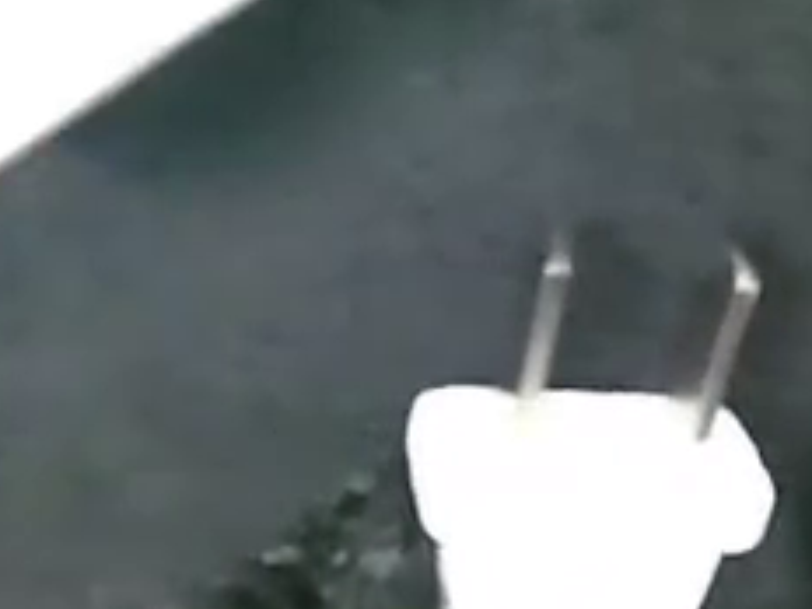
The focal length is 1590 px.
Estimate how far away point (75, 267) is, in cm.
10.6
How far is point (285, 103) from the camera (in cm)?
10.3
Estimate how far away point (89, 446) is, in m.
0.11
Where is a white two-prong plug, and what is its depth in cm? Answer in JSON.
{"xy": [586, 516], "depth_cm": 11.7}
